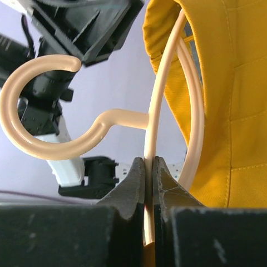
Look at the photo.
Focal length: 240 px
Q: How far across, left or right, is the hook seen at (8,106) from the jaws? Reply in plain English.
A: I need to move sideways to line up with the hook seen at (8,106), and the move is 8.2 cm left.
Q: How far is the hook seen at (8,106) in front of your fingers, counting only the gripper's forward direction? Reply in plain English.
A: Only counting the approach direction, the hook seen at (8,106) is forward of the fingertip plane by 1.9 cm.
